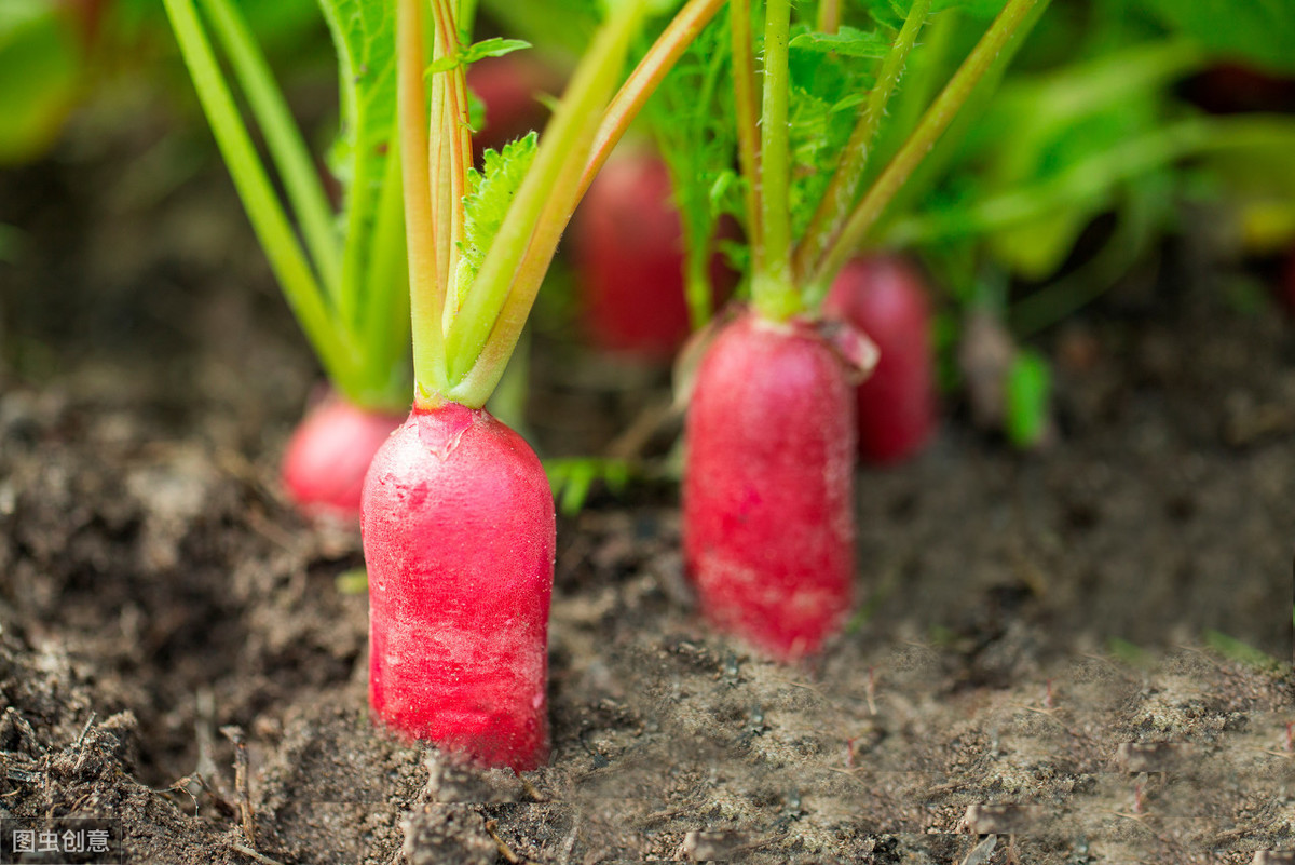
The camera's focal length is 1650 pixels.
In this photo, of the serrated green leaf seen at 490,203 and the radish growing in soil seen at 900,351, the one closer to the camera is the serrated green leaf.
The z-distance from the camera to the red radish root seen at 461,586 is 21.9cm.
distance from the radish growing in soil seen at 900,351 to the serrated green leaf seen at 490,203 is roughly 11.4cm
Between point 1125,687 and point 283,61, the more distant from the lens is point 283,61.
The distance between the camera and point 2,548 comes out to 25.7cm.
Point 610,659 is at a depth of 24.4cm.
